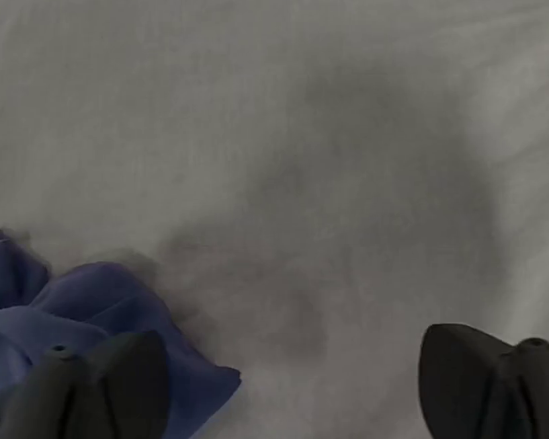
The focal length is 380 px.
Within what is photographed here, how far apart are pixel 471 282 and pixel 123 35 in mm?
205

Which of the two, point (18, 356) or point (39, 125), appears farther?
point (39, 125)

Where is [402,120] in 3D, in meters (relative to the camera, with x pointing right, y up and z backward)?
(0.053, 0.040, -0.148)

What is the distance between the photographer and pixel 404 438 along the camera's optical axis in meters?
0.122

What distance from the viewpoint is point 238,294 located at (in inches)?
5.60

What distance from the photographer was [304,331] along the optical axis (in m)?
0.136

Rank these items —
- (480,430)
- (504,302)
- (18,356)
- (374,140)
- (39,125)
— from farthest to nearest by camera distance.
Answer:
(39,125)
(374,140)
(504,302)
(18,356)
(480,430)

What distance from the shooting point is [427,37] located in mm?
156

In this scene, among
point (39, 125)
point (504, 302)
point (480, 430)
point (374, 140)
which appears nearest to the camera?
point (480, 430)

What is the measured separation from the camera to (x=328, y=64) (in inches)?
6.28

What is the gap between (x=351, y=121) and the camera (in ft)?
0.497

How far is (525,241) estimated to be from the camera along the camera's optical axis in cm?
12.9

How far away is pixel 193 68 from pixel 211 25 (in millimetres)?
27

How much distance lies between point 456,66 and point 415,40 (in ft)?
0.077

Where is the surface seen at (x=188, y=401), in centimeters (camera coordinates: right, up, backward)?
(-3.0, -6.4, -12.4)

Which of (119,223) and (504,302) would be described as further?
(119,223)

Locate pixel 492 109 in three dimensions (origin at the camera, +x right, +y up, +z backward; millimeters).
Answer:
(95, 45, -143)

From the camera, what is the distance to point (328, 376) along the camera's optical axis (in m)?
0.132

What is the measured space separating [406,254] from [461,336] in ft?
0.154

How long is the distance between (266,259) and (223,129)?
0.058 metres

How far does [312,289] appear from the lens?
0.456 ft

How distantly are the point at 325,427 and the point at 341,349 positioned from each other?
3.0 centimetres
